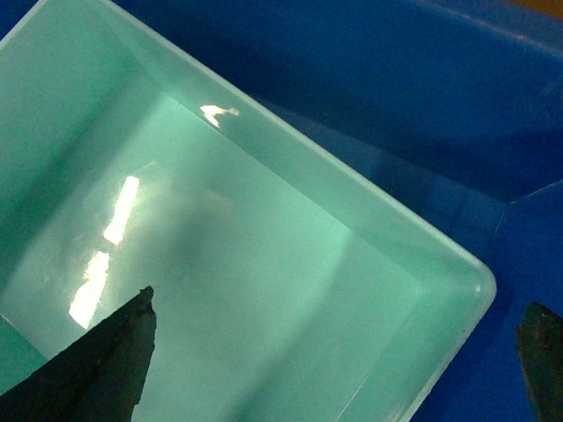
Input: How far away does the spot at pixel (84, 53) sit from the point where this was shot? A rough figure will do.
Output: approximately 12 inches
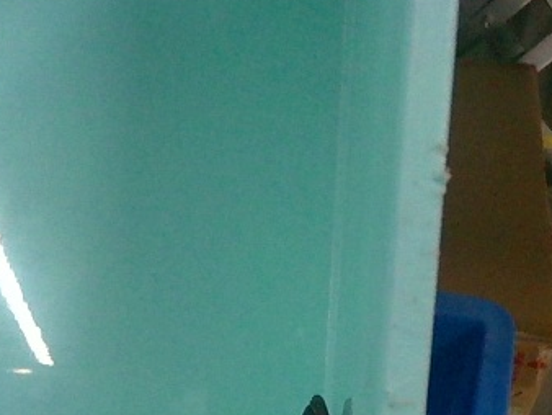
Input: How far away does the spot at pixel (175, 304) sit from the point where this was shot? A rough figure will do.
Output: approximately 6 inches
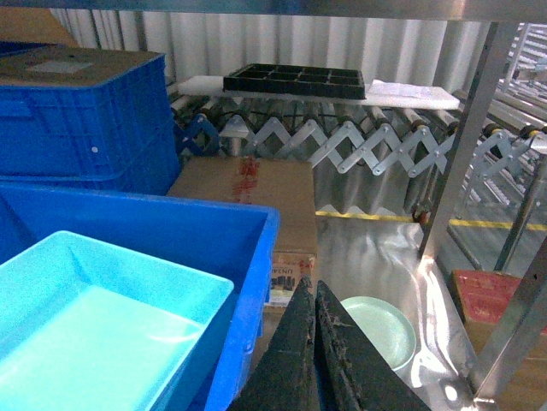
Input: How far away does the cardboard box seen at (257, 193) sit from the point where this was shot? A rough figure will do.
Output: approximately 35 inches
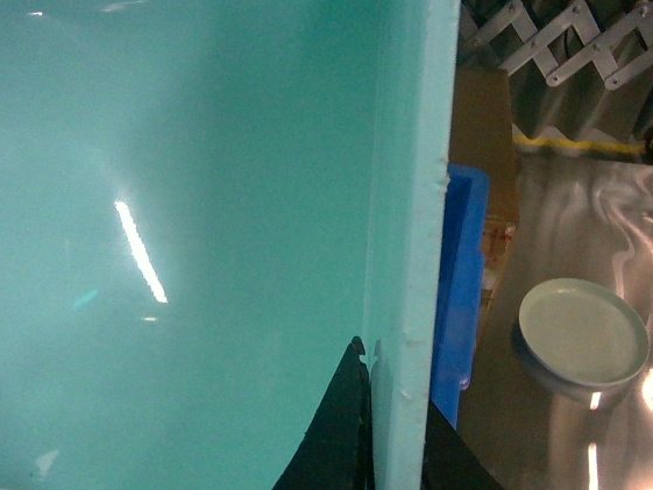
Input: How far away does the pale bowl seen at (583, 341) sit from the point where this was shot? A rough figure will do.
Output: approximately 29 inches
